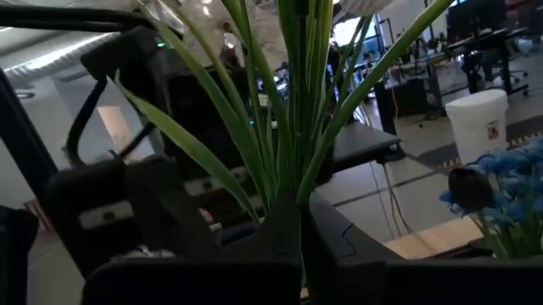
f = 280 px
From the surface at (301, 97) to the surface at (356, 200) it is 268.1 centimeters.
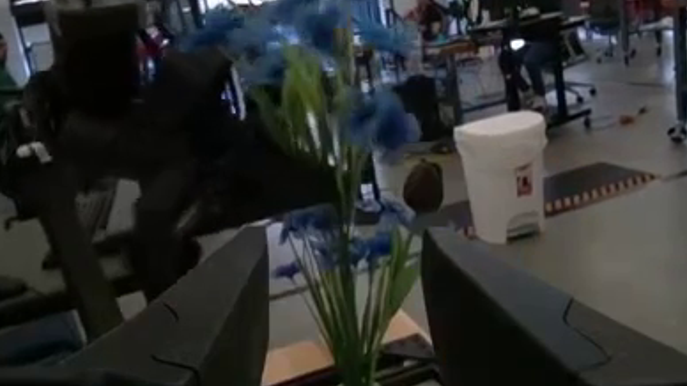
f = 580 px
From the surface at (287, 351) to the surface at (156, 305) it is 81.2 centimeters.
